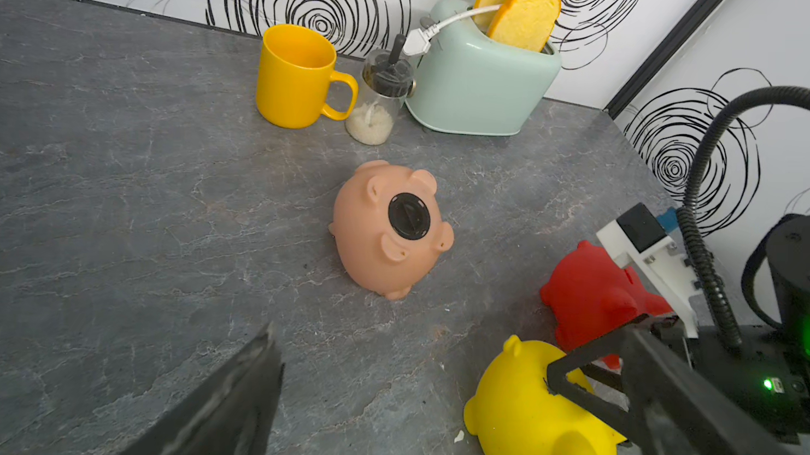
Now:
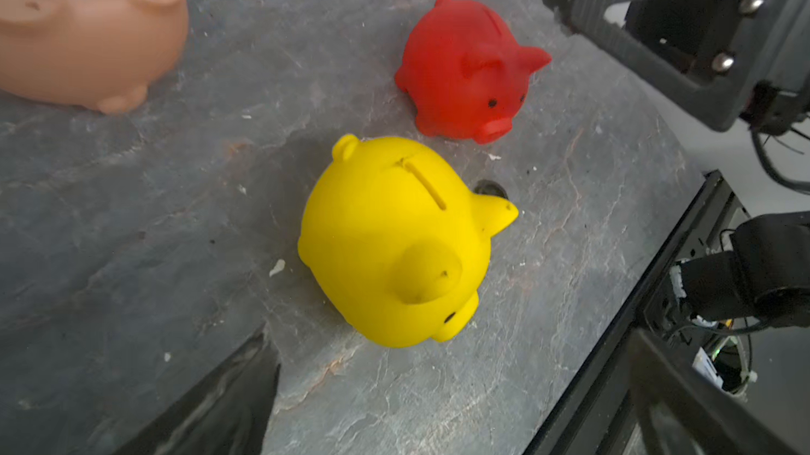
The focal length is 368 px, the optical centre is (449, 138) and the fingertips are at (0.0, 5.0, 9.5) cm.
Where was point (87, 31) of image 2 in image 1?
[411, 263]
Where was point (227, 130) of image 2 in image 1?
[436, 318]
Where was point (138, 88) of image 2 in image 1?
[407, 287]
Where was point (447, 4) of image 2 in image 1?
[588, 248]
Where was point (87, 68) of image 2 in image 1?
[400, 279]
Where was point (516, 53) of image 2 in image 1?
[644, 301]
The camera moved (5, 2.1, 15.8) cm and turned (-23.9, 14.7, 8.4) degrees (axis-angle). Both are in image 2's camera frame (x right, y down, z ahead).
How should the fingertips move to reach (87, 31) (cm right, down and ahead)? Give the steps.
Match in image 1: (411, 263)
Lens distortion: small
With the camera's turn undone = (411, 263) rotated by (23.9, -14.7, -8.4) degrees = (323, 118)
Parallax in x = 323 - 87 = 236 px
Pixels from centre = 323 - 449 = -126 px
Depth = (focal length · move right - pixels from centre · move ahead) / parallax = (368 · 5 - (-126) · 15.8) / 236 = (1840 - (-1990.8)) / 236 = 3830.8 / 236 = 16.2 cm
Right of the camera ≈ -16.0 cm
Down from the camera ≈ -4.4 cm
Offset = (right, down, depth) - fingertips = (-16.0, -4.4, 16.2) - (0.0, 5.0, 9.5) = (-16.0, -9.4, 6.7) cm
Between the fingers? no
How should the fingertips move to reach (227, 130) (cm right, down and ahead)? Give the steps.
Match in image 1: (436, 318)
Lens distortion: small
With the camera's turn undone = (436, 318) rotated by (23.9, -14.7, -8.4) degrees = (358, 161)
Parallax in x = 358 - 227 = 131 px
Pixels from centre = 358 - 449 = -91 px
Depth = (focal length · move right - pixels from centre · move ahead) / parallax = (368 · 5 - (-91) · 15.8) / 131 = (1840 - (-1437.8)) / 131 = 3277.8 / 131 = 25.0 cm
Right of the camera = (x - centre x) · depth / focal length = (227 - 449) · 25.0 / 368 = -15.1 cm
Down from the camera = (y - centre y) · depth / focal length = (130 - 138) · 25.0 / 368 = -0.5 cm
Offset = (right, down, depth) - fingertips = (-15.1, -0.5, 25.0) - (0.0, 5.0, 9.5) = (-15.1, -5.5, 15.5) cm
Between the fingers? no
